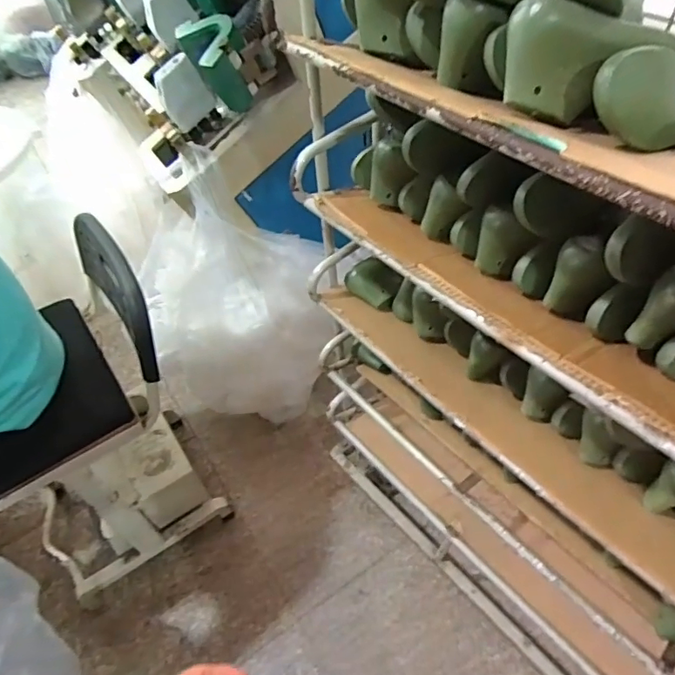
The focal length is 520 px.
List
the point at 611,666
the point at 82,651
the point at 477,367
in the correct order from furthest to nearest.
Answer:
the point at 82,651
the point at 611,666
the point at 477,367

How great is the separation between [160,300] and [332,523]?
0.702 meters

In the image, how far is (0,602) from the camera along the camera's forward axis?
29.13 inches

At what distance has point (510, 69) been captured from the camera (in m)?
0.448

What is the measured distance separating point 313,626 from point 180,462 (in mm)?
468

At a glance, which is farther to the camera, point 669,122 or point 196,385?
point 196,385

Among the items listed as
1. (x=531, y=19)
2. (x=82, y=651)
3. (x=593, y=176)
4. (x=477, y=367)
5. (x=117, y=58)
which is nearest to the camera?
(x=593, y=176)

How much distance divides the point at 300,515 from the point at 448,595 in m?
0.395

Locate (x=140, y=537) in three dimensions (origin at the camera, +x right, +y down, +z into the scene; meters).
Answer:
(-0.433, 0.441, 1.135)

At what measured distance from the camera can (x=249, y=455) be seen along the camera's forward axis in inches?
55.42

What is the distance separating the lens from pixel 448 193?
630mm

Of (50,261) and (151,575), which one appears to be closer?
(151,575)

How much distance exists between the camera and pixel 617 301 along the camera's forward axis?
526 mm

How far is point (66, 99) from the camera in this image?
4.878ft

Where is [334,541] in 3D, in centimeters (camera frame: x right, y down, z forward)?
(-0.9, 49.8, 126.4)

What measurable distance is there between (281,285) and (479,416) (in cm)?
61.7

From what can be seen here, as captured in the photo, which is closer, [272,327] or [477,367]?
[477,367]

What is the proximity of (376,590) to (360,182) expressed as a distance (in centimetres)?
92.3

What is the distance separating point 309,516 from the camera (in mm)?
1305

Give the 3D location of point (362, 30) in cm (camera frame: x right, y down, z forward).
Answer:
(2.7, -33.5, 56.8)

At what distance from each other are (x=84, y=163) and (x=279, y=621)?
132.8 cm

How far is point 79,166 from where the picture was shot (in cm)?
148.8

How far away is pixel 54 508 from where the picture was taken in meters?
1.230
